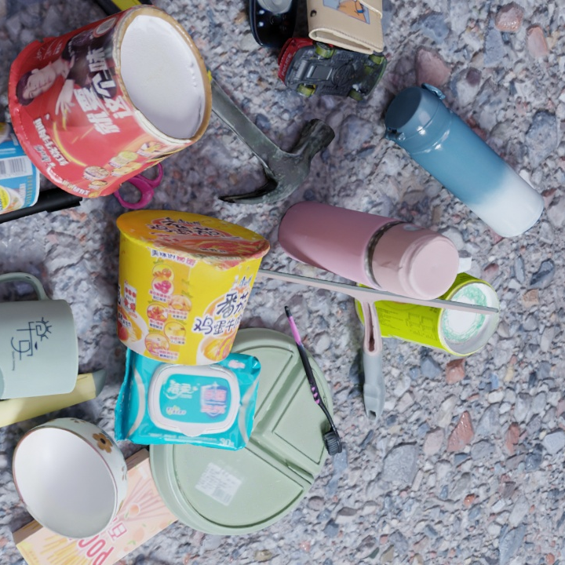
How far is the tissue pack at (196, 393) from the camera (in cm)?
68.1
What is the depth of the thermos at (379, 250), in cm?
68.0
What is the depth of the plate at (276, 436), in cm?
76.5
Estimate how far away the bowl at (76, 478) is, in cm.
67.9
